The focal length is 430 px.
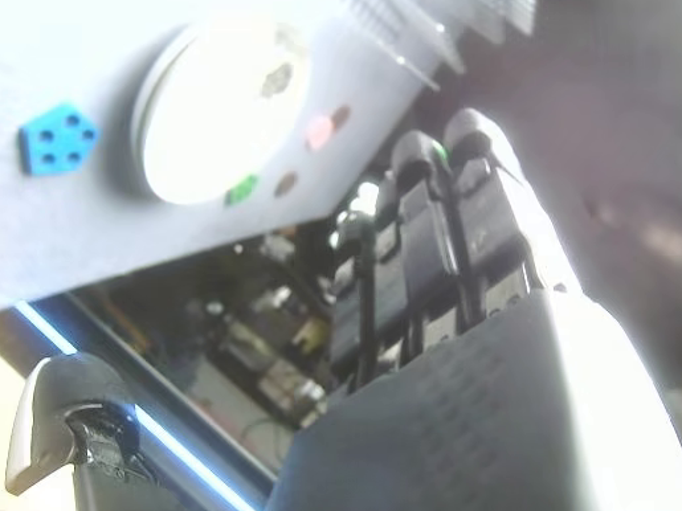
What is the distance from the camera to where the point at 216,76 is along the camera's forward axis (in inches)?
14.54

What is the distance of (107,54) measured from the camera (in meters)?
0.291

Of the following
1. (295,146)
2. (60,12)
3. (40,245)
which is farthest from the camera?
(295,146)

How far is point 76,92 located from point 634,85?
2.562 ft

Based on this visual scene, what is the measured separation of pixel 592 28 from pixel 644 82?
0.120 metres

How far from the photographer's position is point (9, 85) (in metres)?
0.253

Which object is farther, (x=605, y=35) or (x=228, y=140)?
(x=605, y=35)

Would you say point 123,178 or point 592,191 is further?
point 592,191

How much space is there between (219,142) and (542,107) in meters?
0.616

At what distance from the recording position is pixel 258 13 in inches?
14.81

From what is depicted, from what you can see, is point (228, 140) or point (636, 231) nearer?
point (228, 140)

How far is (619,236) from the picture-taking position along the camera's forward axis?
838 millimetres

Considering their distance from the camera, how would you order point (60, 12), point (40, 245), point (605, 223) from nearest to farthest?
point (60, 12) < point (40, 245) < point (605, 223)

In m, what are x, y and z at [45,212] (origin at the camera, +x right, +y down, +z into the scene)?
(-0.215, -0.031, 0.333)

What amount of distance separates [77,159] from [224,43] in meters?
0.137

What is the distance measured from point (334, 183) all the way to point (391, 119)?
0.168 meters

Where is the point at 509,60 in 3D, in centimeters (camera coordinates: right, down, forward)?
(29.5, -34.1, 78.1)

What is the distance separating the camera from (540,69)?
762 mm

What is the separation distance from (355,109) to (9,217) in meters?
0.485

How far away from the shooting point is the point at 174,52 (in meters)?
0.318

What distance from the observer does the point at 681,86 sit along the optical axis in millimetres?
671

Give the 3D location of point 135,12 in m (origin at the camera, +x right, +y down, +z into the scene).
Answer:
(-0.126, -0.149, 0.288)

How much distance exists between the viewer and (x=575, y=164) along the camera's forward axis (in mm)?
809
